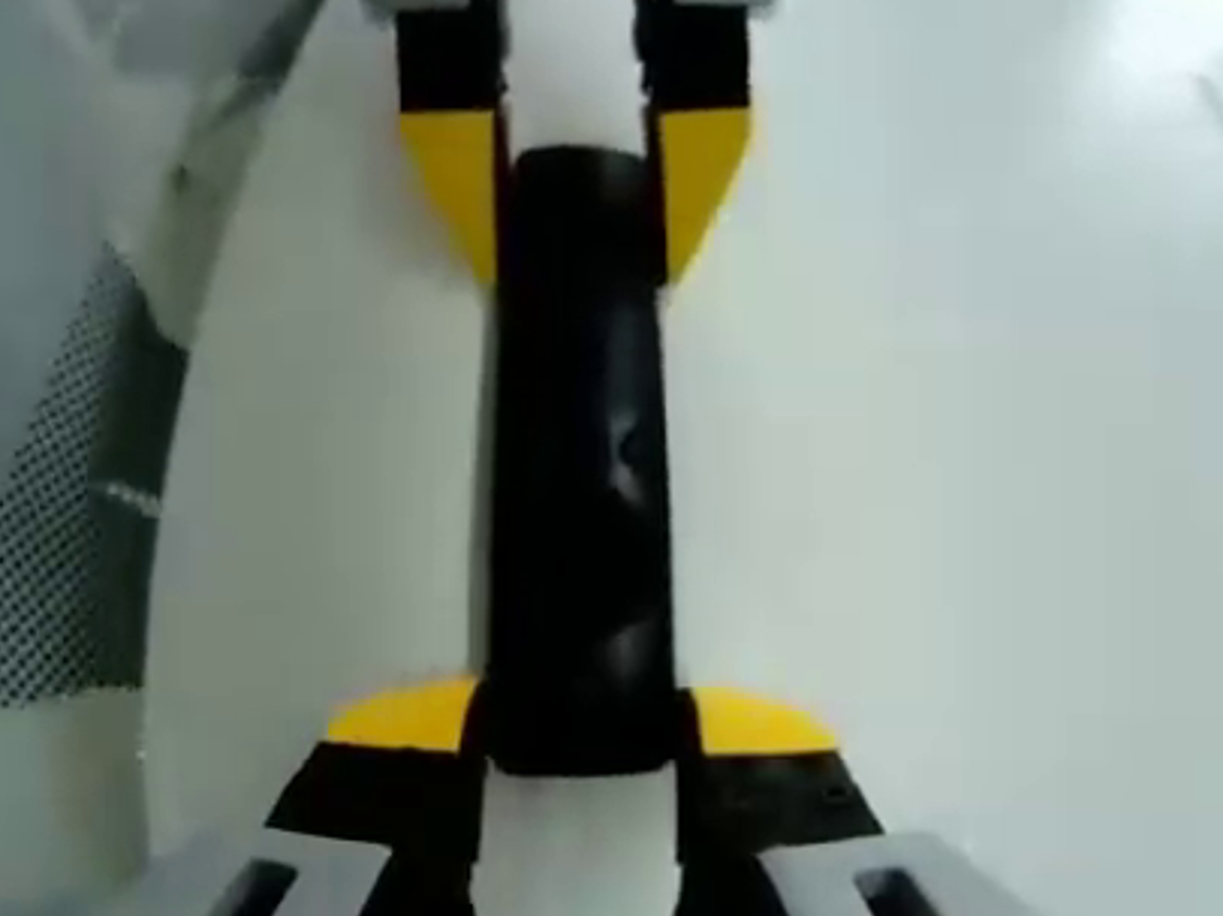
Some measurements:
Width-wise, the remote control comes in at 3.7 cm.
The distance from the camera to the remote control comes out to 13.1 cm.
